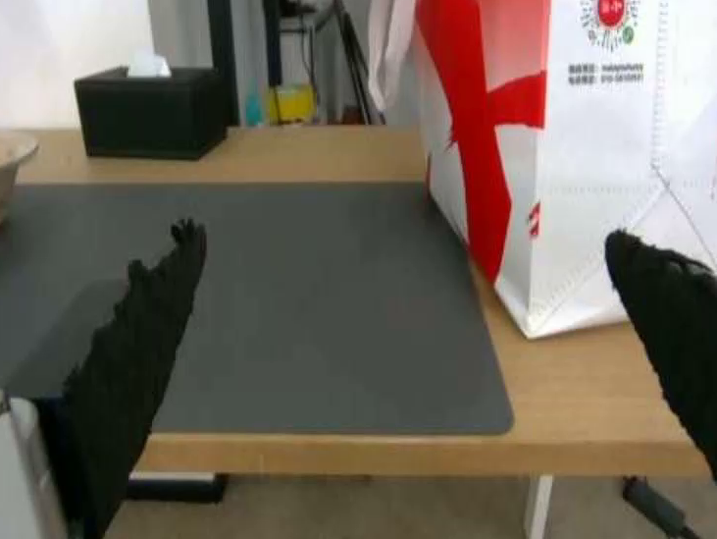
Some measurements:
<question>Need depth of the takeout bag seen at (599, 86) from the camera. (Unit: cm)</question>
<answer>roughly 34.5 cm</answer>
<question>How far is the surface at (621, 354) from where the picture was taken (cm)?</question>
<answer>roughly 39.4 cm</answer>
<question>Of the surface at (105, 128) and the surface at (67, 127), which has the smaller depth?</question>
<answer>the surface at (105, 128)</answer>
